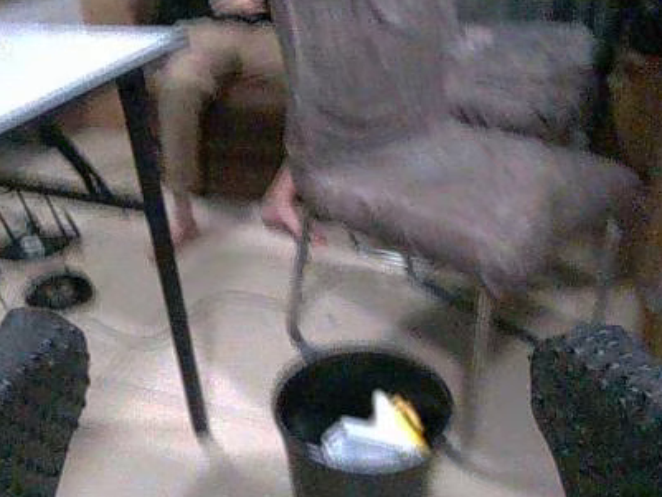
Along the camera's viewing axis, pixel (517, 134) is 1.39 meters out.
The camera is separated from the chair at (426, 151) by 1.23 meters.
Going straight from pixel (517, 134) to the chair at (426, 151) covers 0.26 meters.
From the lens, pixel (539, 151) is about 1.19 meters away.
